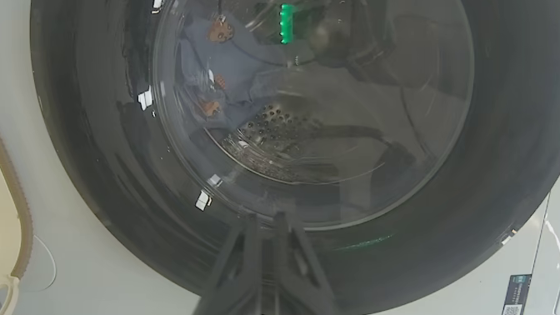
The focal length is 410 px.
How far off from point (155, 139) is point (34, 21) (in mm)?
145

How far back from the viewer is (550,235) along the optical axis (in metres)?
0.435

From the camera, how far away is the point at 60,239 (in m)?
0.481

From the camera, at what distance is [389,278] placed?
1.361 feet

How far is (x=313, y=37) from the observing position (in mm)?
393

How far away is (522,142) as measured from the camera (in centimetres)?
35.8

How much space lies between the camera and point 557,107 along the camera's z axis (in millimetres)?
339

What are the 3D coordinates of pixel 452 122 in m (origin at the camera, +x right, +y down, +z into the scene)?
(0.163, -0.032, 0.383)

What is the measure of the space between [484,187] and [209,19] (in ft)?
1.006

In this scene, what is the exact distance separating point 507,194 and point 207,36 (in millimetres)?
322

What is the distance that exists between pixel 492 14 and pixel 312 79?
16.2 cm

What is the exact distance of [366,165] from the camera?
1.371 ft

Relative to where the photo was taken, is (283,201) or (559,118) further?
(283,201)

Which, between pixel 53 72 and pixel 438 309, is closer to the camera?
pixel 53 72

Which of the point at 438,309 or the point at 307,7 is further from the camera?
the point at 438,309

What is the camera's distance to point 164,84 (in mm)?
410

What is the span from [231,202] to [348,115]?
157 millimetres

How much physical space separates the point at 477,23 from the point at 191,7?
0.260m

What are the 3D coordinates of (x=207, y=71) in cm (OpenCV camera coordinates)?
(-7.2, -8.6, 41.1)

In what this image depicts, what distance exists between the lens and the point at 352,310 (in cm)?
42.3

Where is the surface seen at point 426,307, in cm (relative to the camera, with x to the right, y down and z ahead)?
(17.6, 17.9, 47.4)
